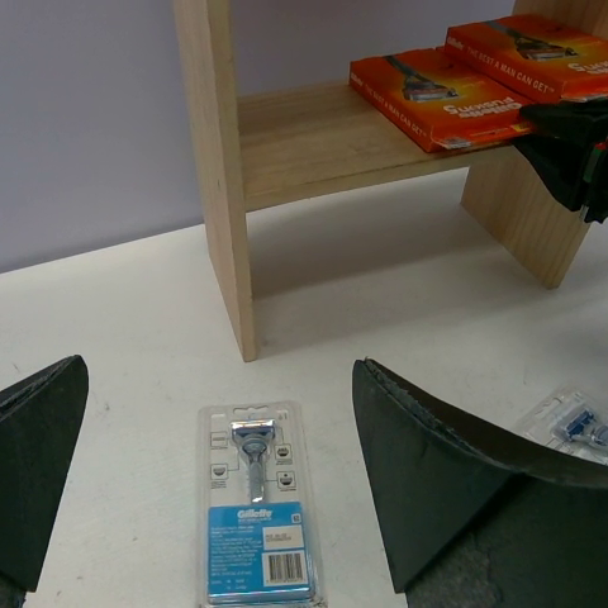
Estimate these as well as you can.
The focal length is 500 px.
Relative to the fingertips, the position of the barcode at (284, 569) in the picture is lower.
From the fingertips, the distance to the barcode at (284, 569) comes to 0.302 metres.
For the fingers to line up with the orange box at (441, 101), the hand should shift 0.186 metres to the right.
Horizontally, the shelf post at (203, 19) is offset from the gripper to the left.
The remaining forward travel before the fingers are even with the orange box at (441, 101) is 0.357 metres.
